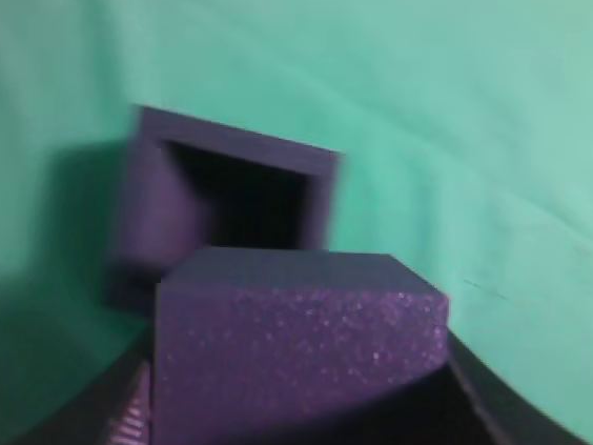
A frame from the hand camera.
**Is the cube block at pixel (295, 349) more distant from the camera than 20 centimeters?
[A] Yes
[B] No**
B

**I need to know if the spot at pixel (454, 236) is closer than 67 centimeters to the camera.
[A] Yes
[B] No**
A

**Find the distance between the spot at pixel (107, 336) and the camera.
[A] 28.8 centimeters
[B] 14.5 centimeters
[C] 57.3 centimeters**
A

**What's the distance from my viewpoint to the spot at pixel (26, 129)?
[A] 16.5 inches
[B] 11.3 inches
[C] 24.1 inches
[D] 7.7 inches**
B

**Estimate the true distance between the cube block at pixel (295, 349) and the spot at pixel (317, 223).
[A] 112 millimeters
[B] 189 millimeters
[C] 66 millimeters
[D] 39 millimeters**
A

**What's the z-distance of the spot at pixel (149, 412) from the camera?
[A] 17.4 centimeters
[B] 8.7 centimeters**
B

